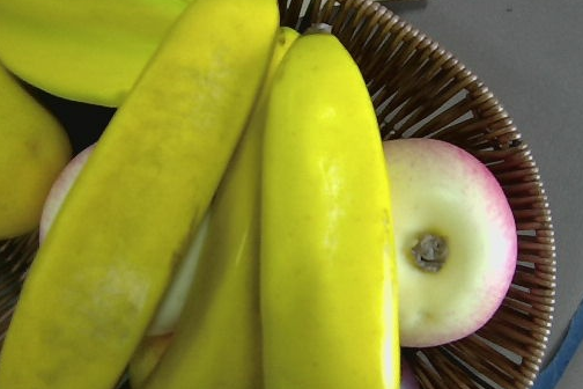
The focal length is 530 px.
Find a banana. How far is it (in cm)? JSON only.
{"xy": [101, 271], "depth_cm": 14.2}
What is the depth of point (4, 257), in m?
0.249
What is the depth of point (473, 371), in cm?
23.8
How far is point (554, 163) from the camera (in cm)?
26.6
